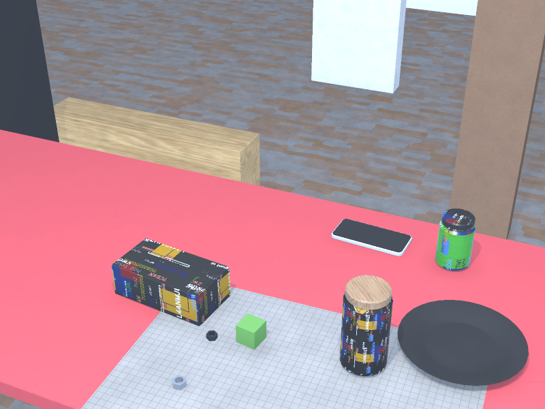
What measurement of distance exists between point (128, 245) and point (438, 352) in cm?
61.2

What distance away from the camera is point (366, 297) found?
1071mm

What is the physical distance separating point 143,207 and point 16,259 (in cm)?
27.8

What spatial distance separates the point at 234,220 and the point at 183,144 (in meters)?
1.07

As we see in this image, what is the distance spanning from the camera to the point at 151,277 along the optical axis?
4.100 ft

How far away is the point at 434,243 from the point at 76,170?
804 mm

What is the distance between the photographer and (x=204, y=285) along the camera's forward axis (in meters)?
1.23

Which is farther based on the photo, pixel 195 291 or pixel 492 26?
pixel 492 26

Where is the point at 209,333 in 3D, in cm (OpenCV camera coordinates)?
(-10.1, 20.7, 121.3)

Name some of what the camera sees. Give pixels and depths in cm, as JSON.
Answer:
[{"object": "nut", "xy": [179, 380], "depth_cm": 112.7}, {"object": "jar", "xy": [455, 239], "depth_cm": 132.6}, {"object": "plate", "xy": [462, 342], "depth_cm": 119.6}, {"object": "box", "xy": [172, 281], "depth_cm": 124.0}]

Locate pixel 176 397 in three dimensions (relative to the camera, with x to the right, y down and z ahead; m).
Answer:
(-0.140, 0.280, 1.103)

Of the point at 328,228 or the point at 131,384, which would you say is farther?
the point at 328,228

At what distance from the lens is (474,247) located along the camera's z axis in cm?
143.1

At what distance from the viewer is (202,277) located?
1.25 meters

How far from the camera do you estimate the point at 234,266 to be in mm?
1382

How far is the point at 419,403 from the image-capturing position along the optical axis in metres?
1.09

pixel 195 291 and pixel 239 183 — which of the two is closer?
pixel 195 291

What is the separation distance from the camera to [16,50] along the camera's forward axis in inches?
88.65
